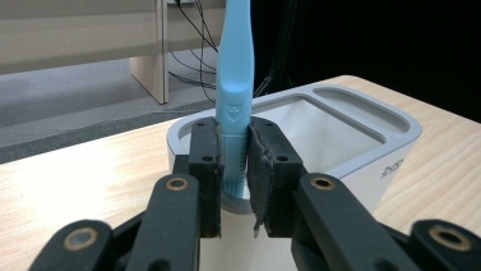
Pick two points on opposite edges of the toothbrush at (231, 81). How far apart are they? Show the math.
Physical span: about 1.2 cm
Edges: (216, 81), (252, 82)
Span in the image = sqrt((252 - 216)^2 + (82 - 81)^2) = 36 px
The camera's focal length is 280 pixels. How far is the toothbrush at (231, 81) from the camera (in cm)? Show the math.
Depth = focal length * physical span / span in the image = 280 * 1.2 / 36 = 9.3 cm
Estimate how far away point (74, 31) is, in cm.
122.3
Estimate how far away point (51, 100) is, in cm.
167.8
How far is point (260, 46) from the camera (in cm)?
133.7
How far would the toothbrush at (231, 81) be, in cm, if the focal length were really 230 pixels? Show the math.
Depth = focal length * physical span / span in the image = 230 * 1.2 / 36 = 7.7 cm
